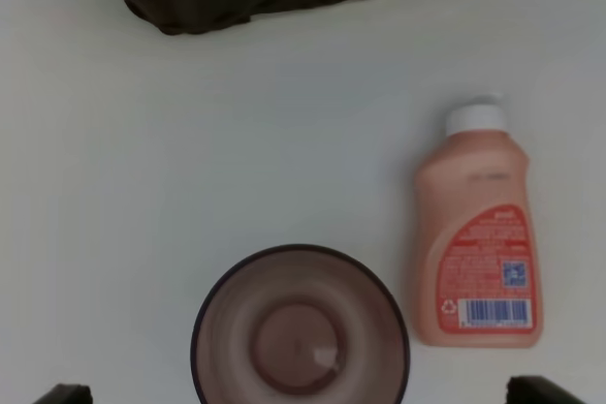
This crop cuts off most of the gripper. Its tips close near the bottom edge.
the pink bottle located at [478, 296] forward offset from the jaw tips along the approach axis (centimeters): 13.2
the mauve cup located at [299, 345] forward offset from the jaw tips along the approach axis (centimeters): 15.1
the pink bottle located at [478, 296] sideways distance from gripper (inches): 3.2 right
